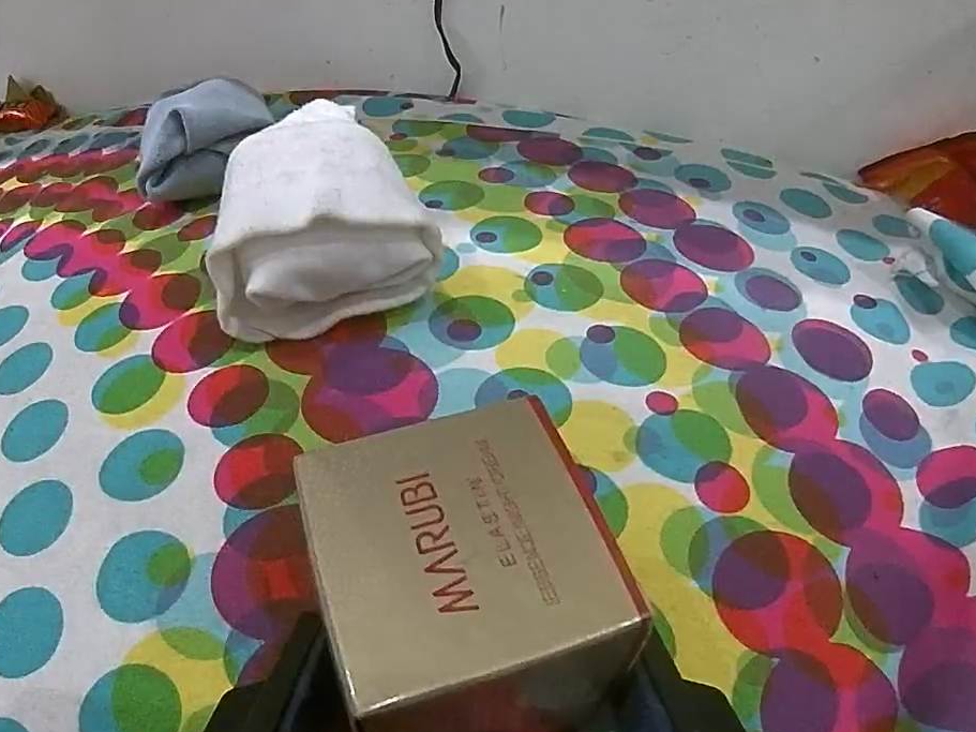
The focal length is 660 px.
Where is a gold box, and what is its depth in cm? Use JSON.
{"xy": [483, 612], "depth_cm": 8.6}
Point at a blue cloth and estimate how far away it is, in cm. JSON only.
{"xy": [198, 123], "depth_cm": 20.6}
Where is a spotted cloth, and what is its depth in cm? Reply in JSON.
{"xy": [26, 544], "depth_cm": 14.2}
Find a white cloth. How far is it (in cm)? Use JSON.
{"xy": [323, 235], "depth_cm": 16.0}
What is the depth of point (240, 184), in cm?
16.4
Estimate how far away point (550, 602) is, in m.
0.086
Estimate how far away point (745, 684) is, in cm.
12.0
